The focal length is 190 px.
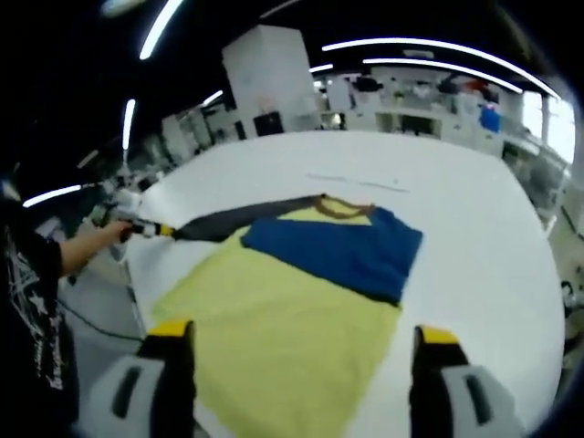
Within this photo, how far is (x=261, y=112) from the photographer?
2.465 meters

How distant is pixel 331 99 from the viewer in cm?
196.7

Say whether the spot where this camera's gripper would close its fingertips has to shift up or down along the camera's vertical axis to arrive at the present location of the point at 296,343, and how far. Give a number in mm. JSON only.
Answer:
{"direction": "down", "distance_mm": 72}

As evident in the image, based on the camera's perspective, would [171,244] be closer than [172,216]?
Yes

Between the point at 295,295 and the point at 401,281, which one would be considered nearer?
the point at 401,281

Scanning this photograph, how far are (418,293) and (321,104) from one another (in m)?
2.734

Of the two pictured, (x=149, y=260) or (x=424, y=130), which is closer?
(x=149, y=260)

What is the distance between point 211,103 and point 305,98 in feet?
13.867

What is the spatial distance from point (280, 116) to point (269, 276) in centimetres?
277.4

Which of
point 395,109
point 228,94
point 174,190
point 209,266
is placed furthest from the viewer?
point 228,94

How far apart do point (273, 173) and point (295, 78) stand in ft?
9.155

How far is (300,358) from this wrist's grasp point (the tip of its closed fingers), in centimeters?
10.3

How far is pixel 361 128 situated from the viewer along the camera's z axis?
199.2 cm

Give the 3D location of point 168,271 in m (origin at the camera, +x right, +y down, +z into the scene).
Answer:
(-0.299, 0.079, 0.356)

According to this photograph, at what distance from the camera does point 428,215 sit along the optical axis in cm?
31.6

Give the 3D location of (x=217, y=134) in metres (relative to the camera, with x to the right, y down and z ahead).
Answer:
(-2.623, -3.265, 5.080)

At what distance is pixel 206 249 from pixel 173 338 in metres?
0.341

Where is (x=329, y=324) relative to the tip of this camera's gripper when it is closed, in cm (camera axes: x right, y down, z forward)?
(2.5, 5.1, 8.6)

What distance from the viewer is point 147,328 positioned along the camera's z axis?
24.4cm

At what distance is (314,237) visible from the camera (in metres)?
0.332

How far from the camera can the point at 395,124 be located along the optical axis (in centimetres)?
232.8

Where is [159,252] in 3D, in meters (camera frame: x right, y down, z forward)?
(-0.392, 0.044, 0.429)

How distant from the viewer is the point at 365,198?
40.3 centimetres

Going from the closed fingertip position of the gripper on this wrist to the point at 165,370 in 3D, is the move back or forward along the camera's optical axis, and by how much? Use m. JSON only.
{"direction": "back", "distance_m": 0.076}

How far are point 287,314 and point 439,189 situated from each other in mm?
447

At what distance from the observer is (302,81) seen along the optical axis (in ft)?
7.757

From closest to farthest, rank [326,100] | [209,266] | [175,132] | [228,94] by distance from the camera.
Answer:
[209,266] < [326,100] < [228,94] < [175,132]
